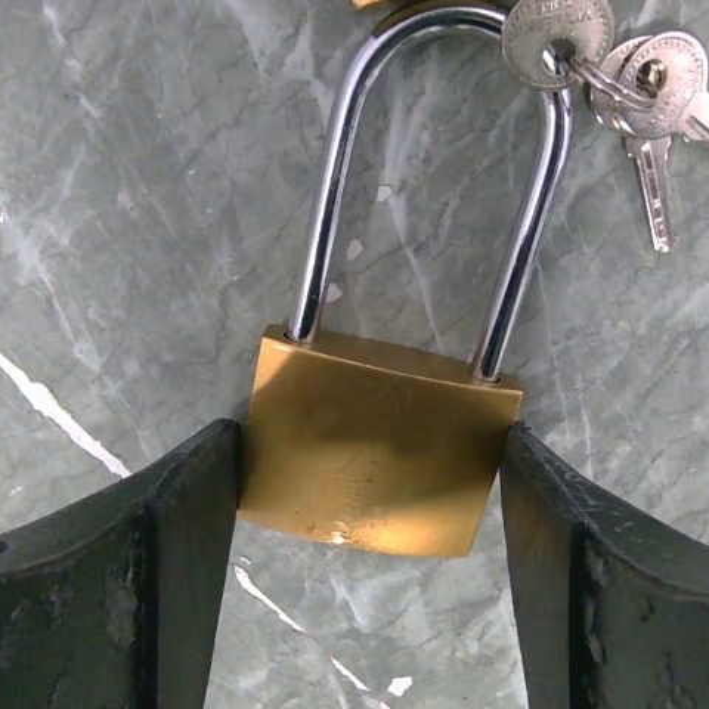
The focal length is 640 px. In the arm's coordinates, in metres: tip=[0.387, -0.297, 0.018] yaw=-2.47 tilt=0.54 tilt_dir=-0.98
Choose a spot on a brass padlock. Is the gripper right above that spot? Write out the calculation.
Brass padlock: pixel (381, 420)
Spot straight below the gripper: (374, 433)
Gap right in the picture ≈ 0.001 m
Gap up in the picture ≈ 0.008 m
Picture right, in the arm's axes = (cos(yaw), sin(yaw)) = (cos(-2.47), sin(-2.47)) = (-0.783, -0.622)
Picture up, in the arm's axes = (-sin(yaw), cos(yaw)) = (0.622, -0.783)
Move = gap right × picture right + gap up × picture up = 0.001 × (-0.783, -0.622) + 0.008 × (0.622, -0.783) = (0.004, -0.007) m
Goal = tip + move = (0.387, -0.297) + (0.004, -0.007) = (0.391, -0.304) m
Distance to move = √(0.004² + (-0.007)²) = 0.008 m
Lined up (within 0.02 m)? 0.008 < 0.02, so yes
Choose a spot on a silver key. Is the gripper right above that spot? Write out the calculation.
Silver key: pixel (547, 28)
Spot straight below the gripper: (374, 433)
Gap right in the picture ≈ 0.030 m
Gap up in the picture ≈ 0.085 m
Picture right, in the arm's axes = (cos(yaw), sin(yaw)) = (cos(-2.47), sin(-2.47)) = (-0.783, -0.622)
Picture up, in the arm's axes = (-sin(yaw), cos(yaw)) = (0.622, -0.783)
Move = gap right × picture right + gap up × picture up = 0.030 × (-0.783, -0.622) + 0.085 × (0.622, -0.783) = (0.029, -0.085) m
Goal = tip + move = (0.387, -0.297) + (0.029, -0.085) = (0.416, -0.382) m
Distance to move = √(0.029² + (-0.085)²) = 0.090 m
Lined up (within 0.02 m)? 0.090 ≥ 0.02, so no
